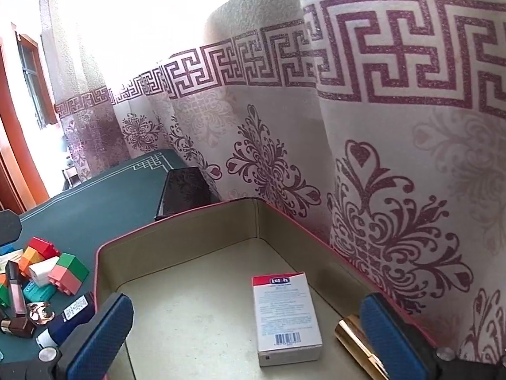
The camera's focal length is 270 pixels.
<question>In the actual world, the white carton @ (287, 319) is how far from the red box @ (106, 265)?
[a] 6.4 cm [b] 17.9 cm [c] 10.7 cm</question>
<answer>b</answer>
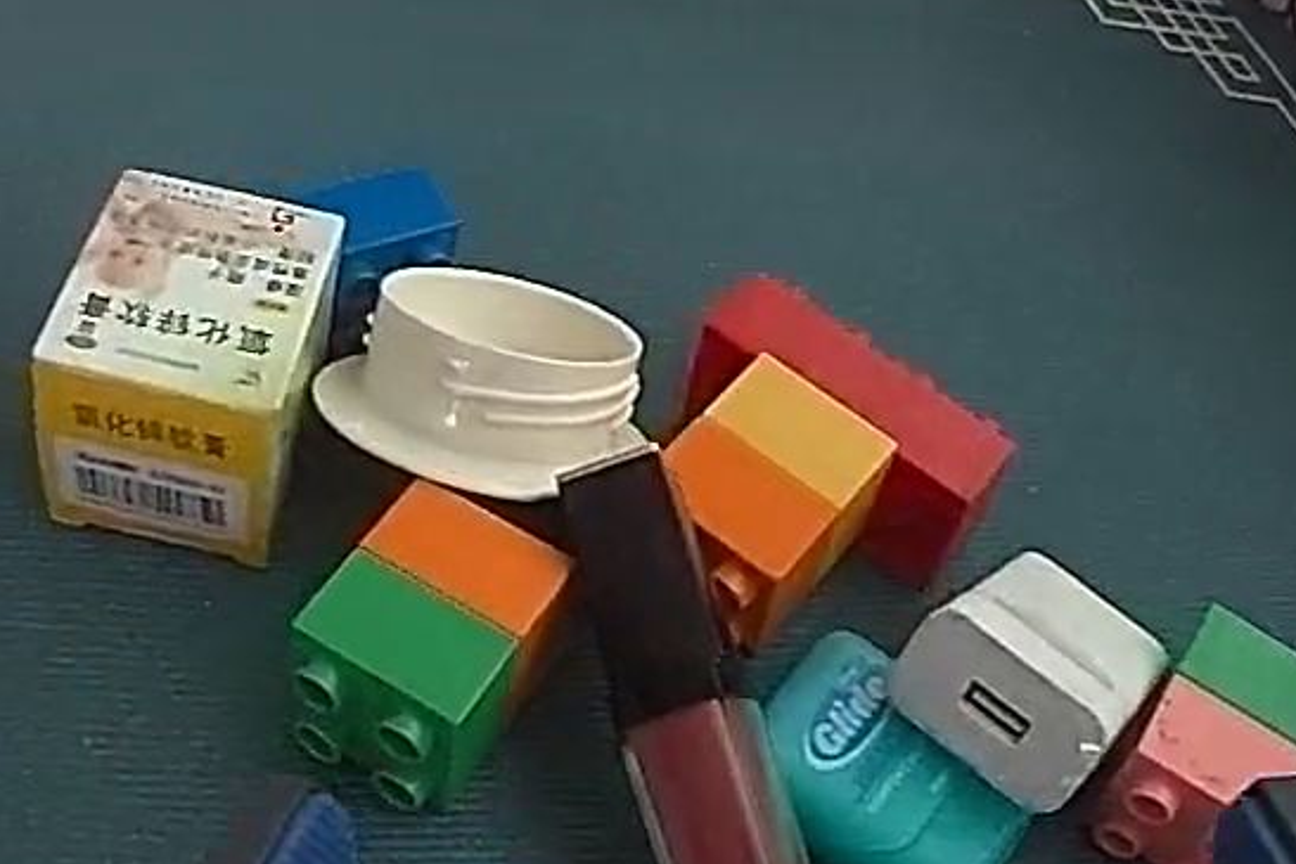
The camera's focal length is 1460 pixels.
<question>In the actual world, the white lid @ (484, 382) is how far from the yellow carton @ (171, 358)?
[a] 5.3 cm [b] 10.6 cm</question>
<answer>a</answer>
